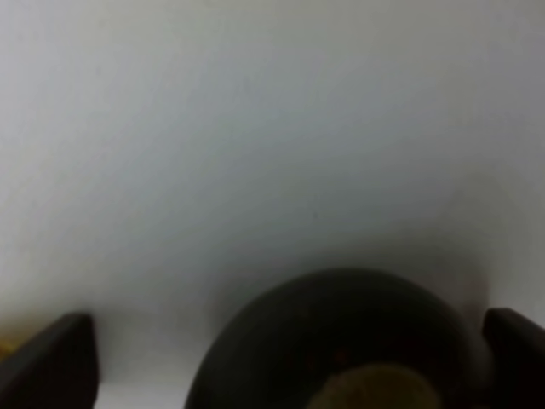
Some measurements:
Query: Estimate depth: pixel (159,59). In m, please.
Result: 0.106 m
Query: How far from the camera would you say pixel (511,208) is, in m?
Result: 0.126 m
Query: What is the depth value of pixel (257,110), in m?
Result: 0.112 m
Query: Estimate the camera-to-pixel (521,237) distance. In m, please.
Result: 0.128 m
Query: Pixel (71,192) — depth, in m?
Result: 0.113 m
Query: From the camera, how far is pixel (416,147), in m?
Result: 0.119 m
